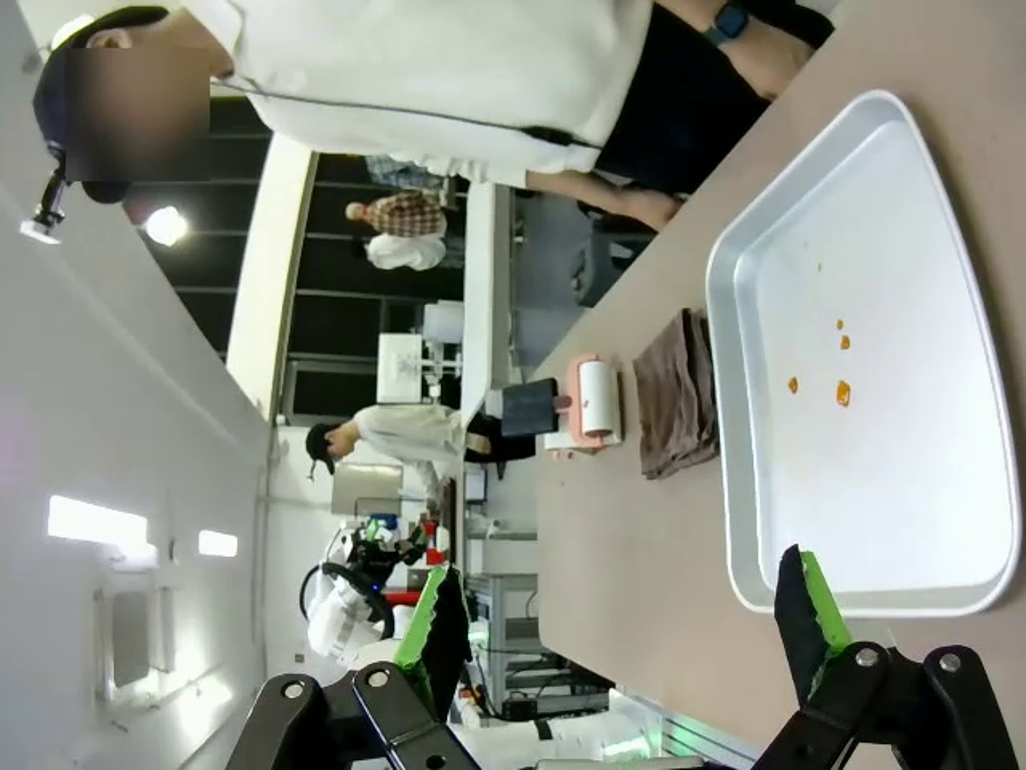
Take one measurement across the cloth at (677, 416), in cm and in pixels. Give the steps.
Actual size ≈ 16.7 cm
Edge pixels: (670, 322), (681, 468)
Size in pixels = sqrt((681 - 670)^2 + (468 - 322)^2) = 146 px
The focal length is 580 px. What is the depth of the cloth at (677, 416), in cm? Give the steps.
Distance from the camera = focal length * actual size / size in pixels = 580 * 16.7 / 146 = 66.3 cm
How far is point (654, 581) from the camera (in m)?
0.678
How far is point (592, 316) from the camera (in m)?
0.959
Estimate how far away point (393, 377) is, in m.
5.359
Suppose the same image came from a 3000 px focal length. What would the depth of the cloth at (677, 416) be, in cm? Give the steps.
Distance from the camera = focal length * actual size / size in pixels = 3000 * 16.7 / 146 = 343.2 cm
